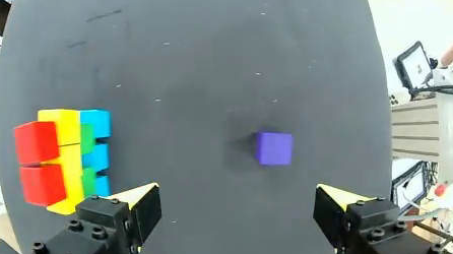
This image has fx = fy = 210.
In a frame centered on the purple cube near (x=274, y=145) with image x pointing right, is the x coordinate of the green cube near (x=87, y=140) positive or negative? Negative
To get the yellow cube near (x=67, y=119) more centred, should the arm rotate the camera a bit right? No
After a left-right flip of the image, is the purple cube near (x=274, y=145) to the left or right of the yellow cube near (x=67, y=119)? Left
